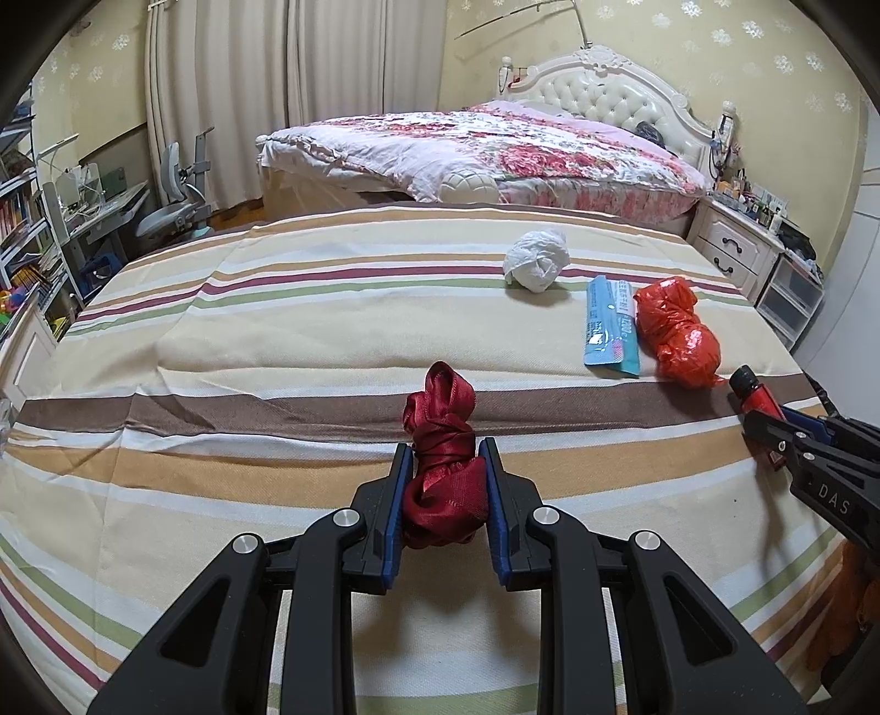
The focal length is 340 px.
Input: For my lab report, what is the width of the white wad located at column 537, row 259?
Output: 3.7 cm
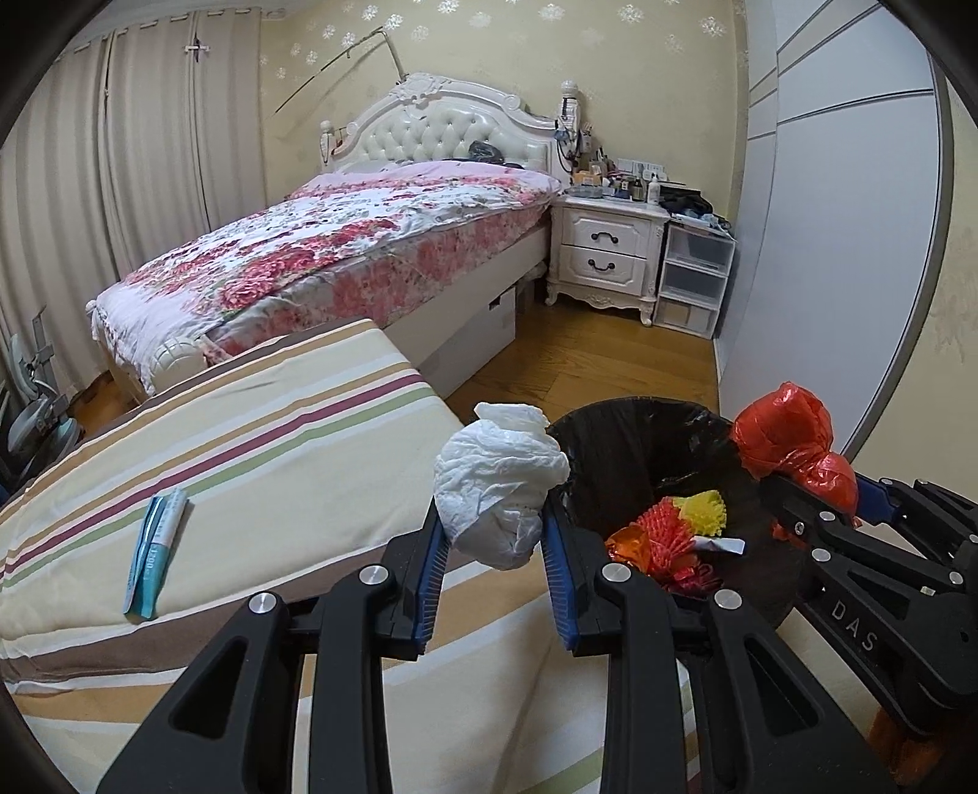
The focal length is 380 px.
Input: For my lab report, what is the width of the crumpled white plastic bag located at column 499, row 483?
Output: 3.2 cm
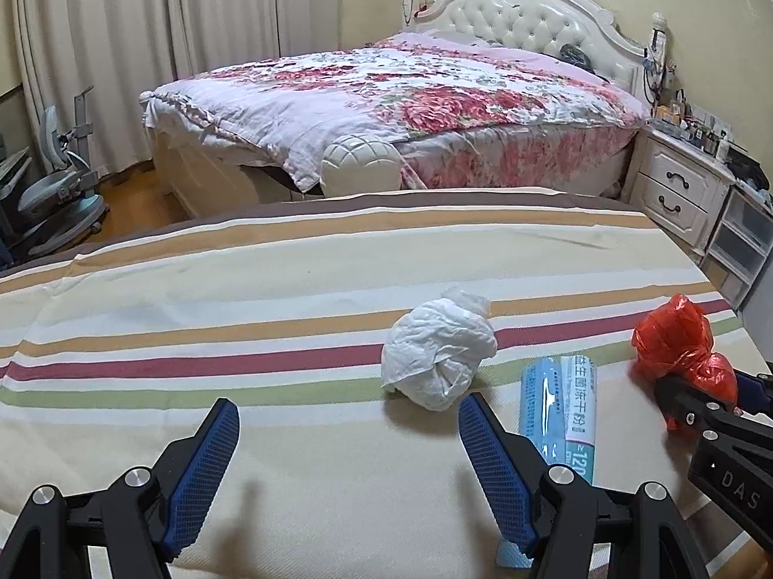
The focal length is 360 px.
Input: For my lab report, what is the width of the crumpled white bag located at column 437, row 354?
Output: 5.0 cm
